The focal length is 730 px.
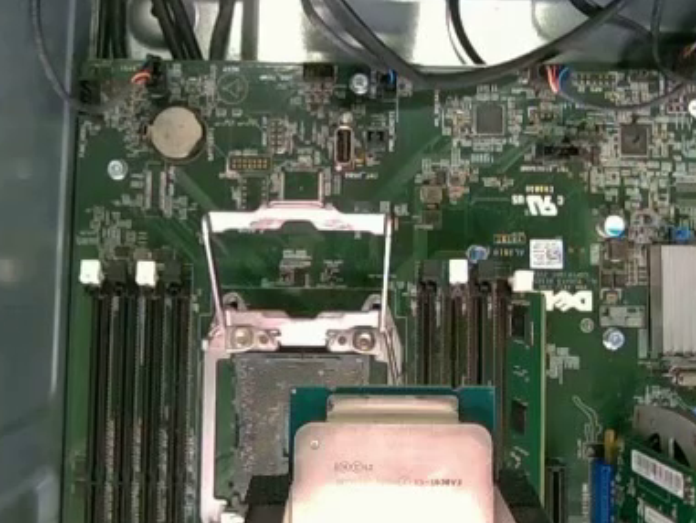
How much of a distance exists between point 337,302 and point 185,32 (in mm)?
127

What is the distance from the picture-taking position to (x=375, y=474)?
154mm

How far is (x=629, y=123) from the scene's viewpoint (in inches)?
11.24

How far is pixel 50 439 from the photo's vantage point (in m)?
0.272

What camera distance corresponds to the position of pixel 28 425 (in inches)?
10.00

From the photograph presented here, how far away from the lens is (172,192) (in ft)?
0.927

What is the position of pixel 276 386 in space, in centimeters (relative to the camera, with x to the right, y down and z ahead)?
(-2.7, 4.7, 28.0)

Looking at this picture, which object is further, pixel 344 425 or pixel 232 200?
pixel 232 200

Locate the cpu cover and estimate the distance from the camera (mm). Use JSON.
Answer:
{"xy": [293, 216], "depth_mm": 229}

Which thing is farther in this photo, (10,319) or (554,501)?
(554,501)

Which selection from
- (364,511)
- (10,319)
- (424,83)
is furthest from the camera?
(424,83)

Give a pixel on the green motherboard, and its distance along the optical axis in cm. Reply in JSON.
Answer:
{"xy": [592, 163], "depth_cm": 28.5}

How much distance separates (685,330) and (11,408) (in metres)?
0.241

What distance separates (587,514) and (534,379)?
0.068m

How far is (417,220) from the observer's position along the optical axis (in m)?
0.284

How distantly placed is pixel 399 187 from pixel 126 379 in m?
0.127

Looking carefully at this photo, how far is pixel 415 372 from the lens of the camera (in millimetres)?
282

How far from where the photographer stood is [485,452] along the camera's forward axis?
15.4cm

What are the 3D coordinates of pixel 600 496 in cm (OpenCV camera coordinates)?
(9.4, 8.7, 27.6)
